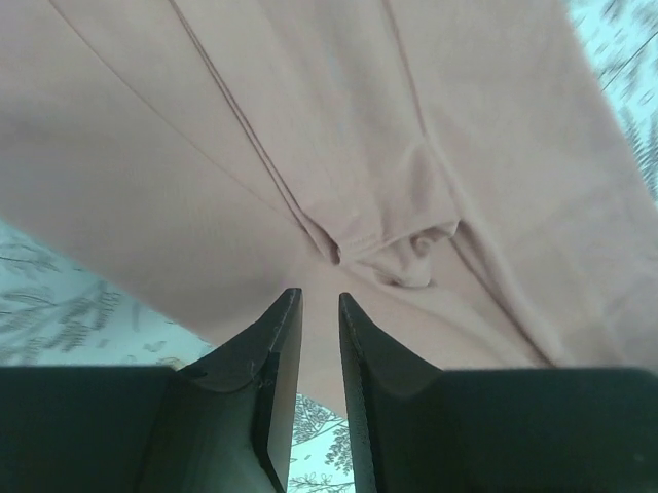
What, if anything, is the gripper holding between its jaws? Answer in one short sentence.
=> The gripper isn't holding anything; its jaws are open and empty.
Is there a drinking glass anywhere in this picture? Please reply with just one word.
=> No
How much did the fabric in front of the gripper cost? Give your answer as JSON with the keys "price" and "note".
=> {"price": null, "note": "The price can't be told from the photo."}
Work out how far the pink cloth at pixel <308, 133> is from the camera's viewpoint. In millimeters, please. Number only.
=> 177
